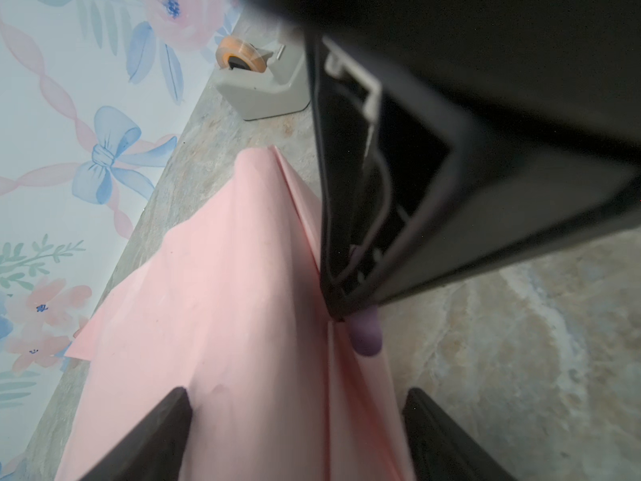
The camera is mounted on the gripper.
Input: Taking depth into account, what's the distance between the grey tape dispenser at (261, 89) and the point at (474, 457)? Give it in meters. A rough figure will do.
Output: 0.27 m.
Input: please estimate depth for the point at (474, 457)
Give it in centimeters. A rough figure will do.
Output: 7 cm.
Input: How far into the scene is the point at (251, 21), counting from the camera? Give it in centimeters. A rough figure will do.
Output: 41 cm.
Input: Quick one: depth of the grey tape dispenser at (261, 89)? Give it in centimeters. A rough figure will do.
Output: 24 cm.
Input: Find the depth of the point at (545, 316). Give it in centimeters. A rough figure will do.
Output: 10 cm.
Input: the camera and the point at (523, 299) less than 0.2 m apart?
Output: Yes.
